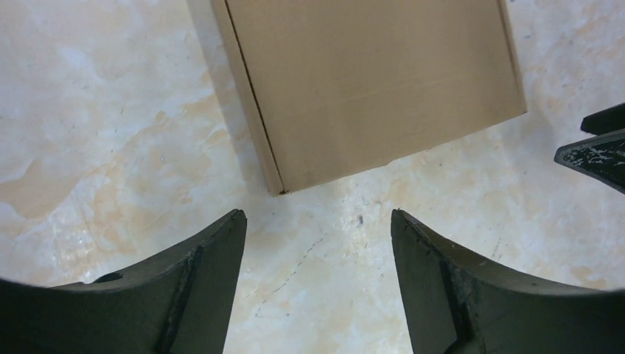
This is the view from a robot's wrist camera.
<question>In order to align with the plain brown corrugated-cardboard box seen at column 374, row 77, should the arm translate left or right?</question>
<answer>That's right.</answer>
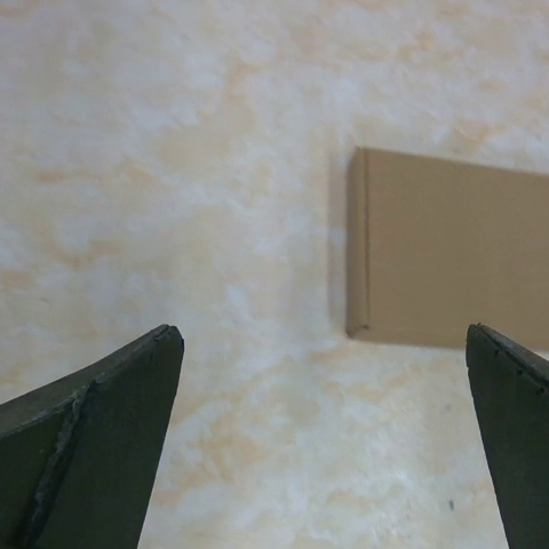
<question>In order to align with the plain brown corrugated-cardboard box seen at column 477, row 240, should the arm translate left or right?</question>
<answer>That's right.</answer>
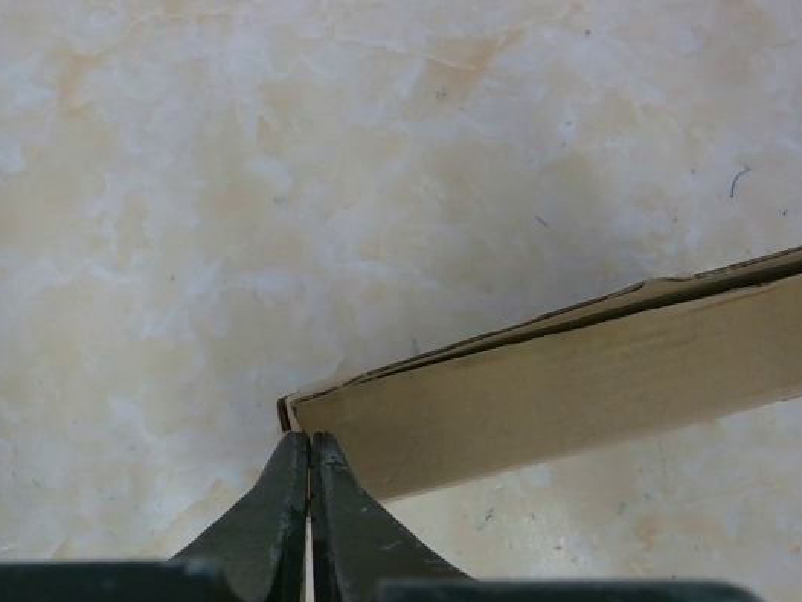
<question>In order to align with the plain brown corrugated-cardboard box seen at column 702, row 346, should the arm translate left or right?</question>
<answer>That's right.</answer>
